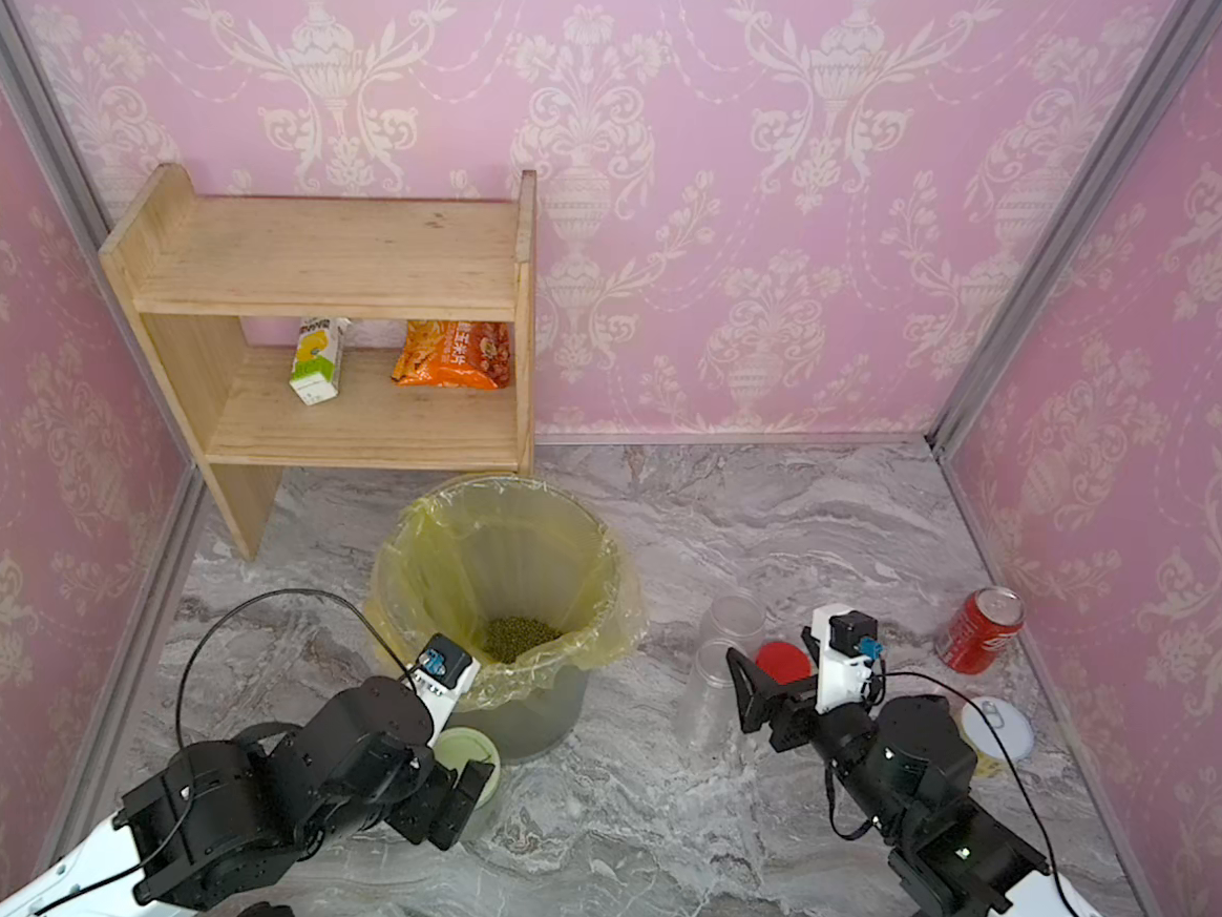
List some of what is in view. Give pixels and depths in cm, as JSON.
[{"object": "red soda can", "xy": [987, 620], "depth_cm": 90.1}, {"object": "green white carton box", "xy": [315, 376], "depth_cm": 94.5}, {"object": "wooden two-tier shelf", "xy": [289, 333], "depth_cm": 99.0}, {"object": "orange snack bag", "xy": [436, 354], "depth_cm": 96.6}, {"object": "pile of green mung beans", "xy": [510, 636], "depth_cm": 98.6}]
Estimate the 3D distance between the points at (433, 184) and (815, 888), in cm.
90.4
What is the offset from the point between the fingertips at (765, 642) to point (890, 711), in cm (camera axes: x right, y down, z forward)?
4.1, 2.4, -18.3
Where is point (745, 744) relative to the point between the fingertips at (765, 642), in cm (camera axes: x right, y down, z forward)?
1.6, 14.1, 13.1
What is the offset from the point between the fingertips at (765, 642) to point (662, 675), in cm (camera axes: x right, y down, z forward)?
-7.1, 7.3, 18.7
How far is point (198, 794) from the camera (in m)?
0.45
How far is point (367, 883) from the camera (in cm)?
82.4
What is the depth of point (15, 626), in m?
0.84
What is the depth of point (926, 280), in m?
1.04
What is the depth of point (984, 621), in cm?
90.0
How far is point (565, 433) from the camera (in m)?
1.27
